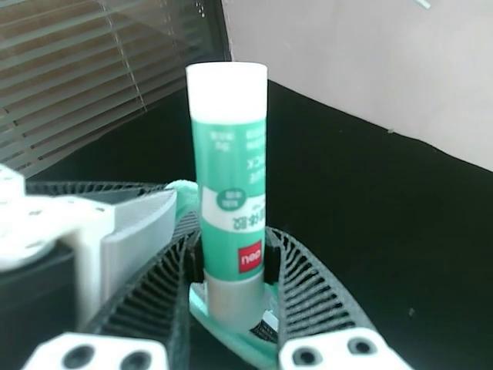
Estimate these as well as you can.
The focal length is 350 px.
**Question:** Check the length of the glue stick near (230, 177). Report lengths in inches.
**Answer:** 3.6 in

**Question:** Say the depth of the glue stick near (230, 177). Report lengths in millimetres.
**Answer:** 105 mm

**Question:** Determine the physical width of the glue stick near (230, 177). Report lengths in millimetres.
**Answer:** 22 mm

